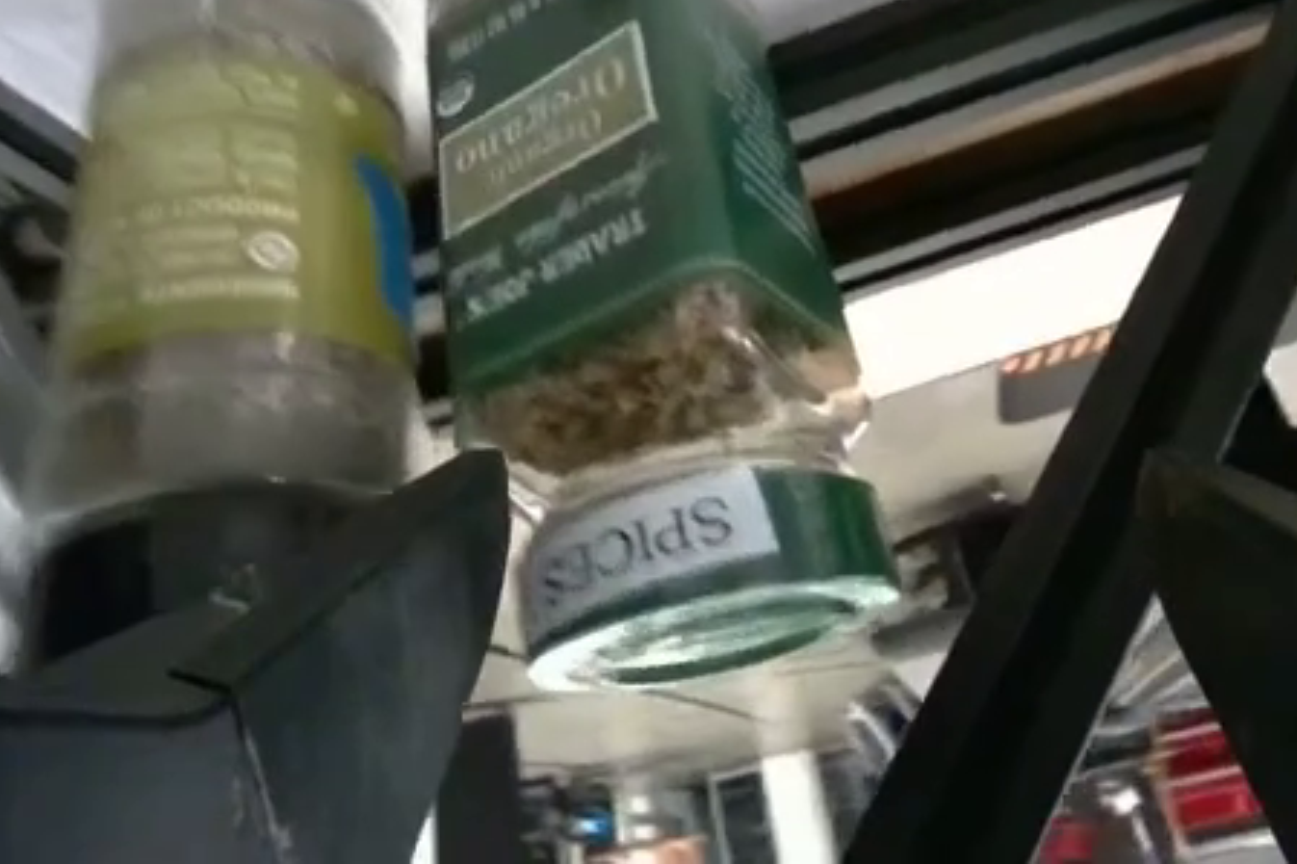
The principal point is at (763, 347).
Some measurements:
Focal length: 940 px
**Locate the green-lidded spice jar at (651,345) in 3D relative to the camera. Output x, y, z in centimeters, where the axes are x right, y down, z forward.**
(-1.2, 0.0, 10.9)

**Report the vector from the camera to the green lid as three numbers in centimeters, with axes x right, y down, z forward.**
(-0.7, 2.5, 10.1)

